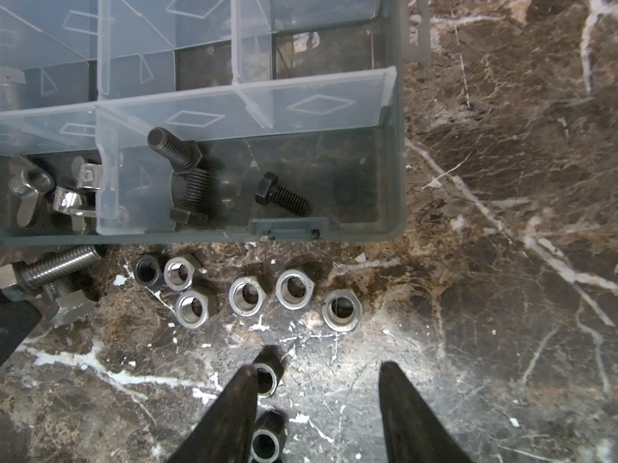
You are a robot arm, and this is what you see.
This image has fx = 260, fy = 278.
The range from the camera to point 445,99 is 0.157 m.
The distance of point 380,227 from point 248,171 is about 0.095 m.
Going straight from point 477,311 to point 445,99 covers 0.123 m.
From the lens, point 538,445 is about 0.145 m away.
The depth at point 380,227 is 0.159 m.
The distance between the lens and point 276,444 is 0.162 m.
